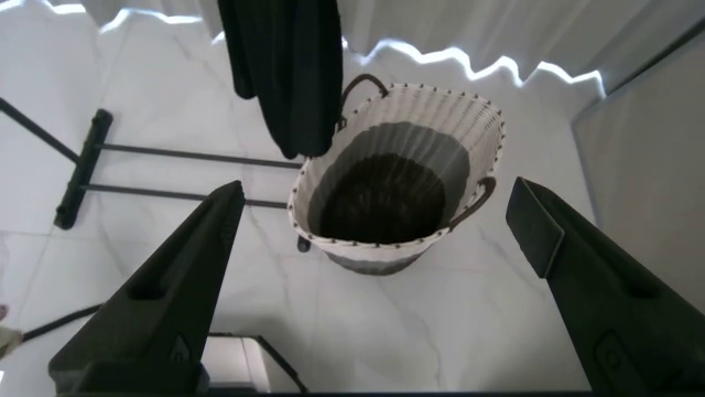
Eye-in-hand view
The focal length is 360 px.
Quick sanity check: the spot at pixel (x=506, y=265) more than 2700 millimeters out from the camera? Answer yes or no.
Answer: no
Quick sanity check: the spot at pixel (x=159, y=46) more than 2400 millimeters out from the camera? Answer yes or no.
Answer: no
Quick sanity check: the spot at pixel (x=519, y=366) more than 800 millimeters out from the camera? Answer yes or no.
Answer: yes
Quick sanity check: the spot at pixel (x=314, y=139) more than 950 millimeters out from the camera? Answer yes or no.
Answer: no
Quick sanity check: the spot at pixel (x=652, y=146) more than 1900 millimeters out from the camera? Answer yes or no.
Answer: no
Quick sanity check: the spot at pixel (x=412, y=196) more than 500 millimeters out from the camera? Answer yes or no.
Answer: yes
